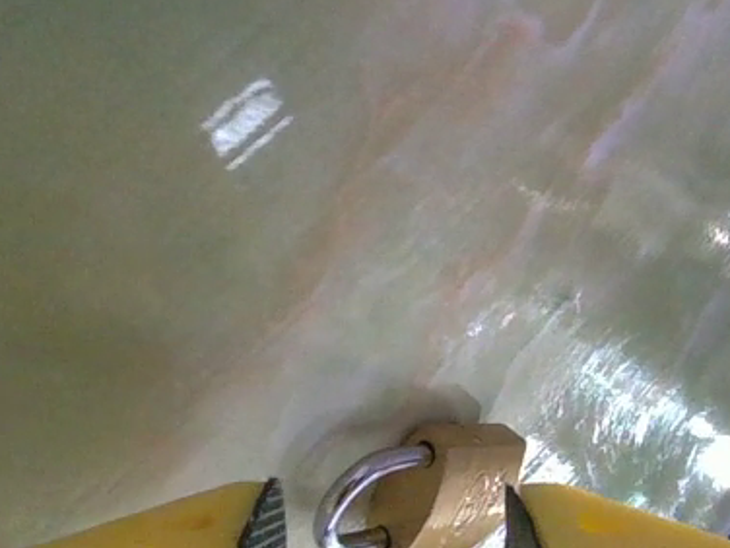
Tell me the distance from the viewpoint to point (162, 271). Approximately 83 millimeters.
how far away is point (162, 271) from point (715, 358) Approximately 181 millimeters.
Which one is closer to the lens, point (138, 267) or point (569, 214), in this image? Point (138, 267).
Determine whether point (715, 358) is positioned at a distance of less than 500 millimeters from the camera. Yes.
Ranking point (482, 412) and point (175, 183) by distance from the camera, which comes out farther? Point (482, 412).
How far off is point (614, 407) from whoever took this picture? Approximately 184 millimeters.
